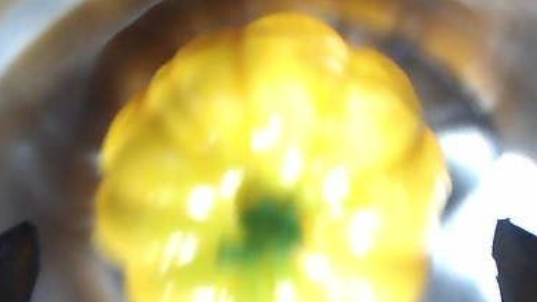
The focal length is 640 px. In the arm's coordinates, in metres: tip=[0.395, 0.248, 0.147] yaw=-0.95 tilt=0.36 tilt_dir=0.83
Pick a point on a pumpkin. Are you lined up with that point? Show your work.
Pumpkin: at (275, 194)
Going straight down, the gripper lands at: (271, 234)
Error right in the picture ≈ 0.001 m
Error up in the picture ≈ 0.008 m
Picture right, in the arm's axes = (cos(yaw), sin(yaw)) = (cos(-0.95), sin(-0.95)) = (0.582, -0.813)
Picture up, in the arm's axes = (-sin(yaw), cos(yaw)) = (0.813, 0.582)
Move = error right × picture right + error up × picture up = 0.001 × (0.582, -0.813) + 0.008 × (0.813, 0.582) = (0.007, 0.004) m
Goal = tip + move = (0.395, 0.248) + (0.007, 0.004) = (0.402, 0.252) m
Length of the move = √(0.007² + 0.004²) = 0.008 m
Lined up (within 0.02 m)? 0.008 < 0.02, so yes
